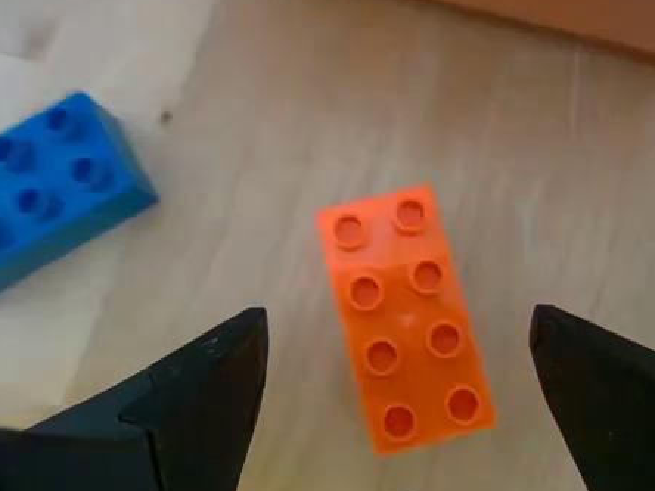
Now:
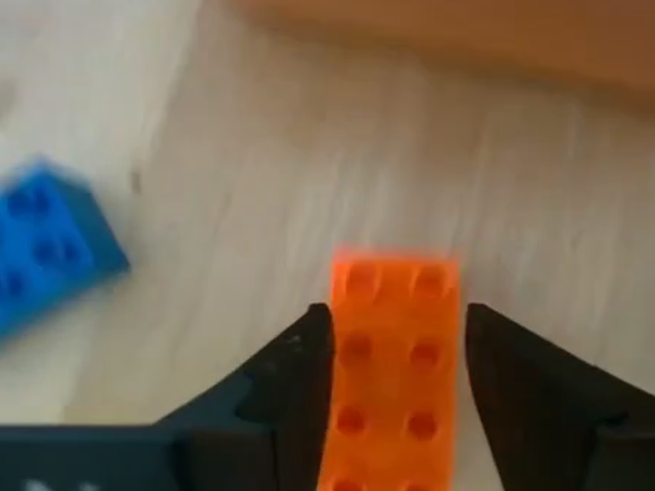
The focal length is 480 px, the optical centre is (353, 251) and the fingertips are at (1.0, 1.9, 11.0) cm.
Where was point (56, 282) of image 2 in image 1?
[91, 203]
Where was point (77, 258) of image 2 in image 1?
[110, 185]
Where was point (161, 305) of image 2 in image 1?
[187, 239]
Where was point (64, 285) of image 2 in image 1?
[98, 207]
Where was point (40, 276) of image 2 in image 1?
[74, 199]
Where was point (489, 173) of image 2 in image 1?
[498, 125]
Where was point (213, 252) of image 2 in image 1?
[238, 190]
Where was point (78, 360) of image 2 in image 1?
[105, 289]
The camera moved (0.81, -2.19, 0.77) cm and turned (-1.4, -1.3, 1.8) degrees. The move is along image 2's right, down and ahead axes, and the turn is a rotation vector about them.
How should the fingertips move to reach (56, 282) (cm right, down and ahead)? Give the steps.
In image 1: (91, 203)
Lens distortion: small
Corrected for the turn = (91, 203) rotated by (1.4, 1.3, -1.8) degrees = (103, 200)
Parallax in y = 200 - 282 = -82 px
Pixels from centre = 200 - 251 = -51 px
Depth = (focal length × move down - pixels from centre × move ahead) / parallax = (480 × (-2.19) - (-51) × 0.77) / (-82) = (-1051.2 - (-39.27)) / (-82) = -1011.93 / (-82) = 12.3 cm
Right of the camera = (x - centre x) × depth / focal length = (56 - 353) × 12.3 / 480 = -7.6 cm
Down from the camera = (y - centre y) × depth / focal length = (282 - 251) × 12.3 / 480 = 0.8 cm
Offset = (right, down, depth) - fingertips = (-7.6, 0.8, 12.3) - (1.0, 1.9, 11.0) = (-8.6, -1.1, 1.3) cm
If I closed now, would that point be between the fingertips? no
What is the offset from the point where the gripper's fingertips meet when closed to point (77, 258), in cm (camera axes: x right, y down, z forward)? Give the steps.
In image 1: (110, 185)
Lens distortion: small
Corrected for the turn = (110, 185) rotated by (1.4, 1.3, -1.8) degrees = (121, 181)
Parallax in y = 181 - 258 = -77 px
Pixels from centre = 181 - 251 = -70 px
Depth = (focal length × move down - pixels from centre × move ahead) / parallax = (480 × (-2.19) - (-70) × 0.77) / (-77) = (-1051.2 - (-53.9)) / (-77) = -997.3 / (-77) = 13.0 cm
Right of the camera = (x - centre x) × depth / focal length = (77 - 353) × 13.0 / 480 = -7.5 cm
Down from the camera = (y - centre y) × depth / focal length = (258 - 251) × 13.0 / 480 = 0.2 cm
Offset = (right, down, depth) - fingertips = (-7.5, 0.2, 13.0) - (1.0, 1.9, 11.0) = (-8.5, -1.7, 2.0) cm
If I closed now, would that point be between the fingertips? no
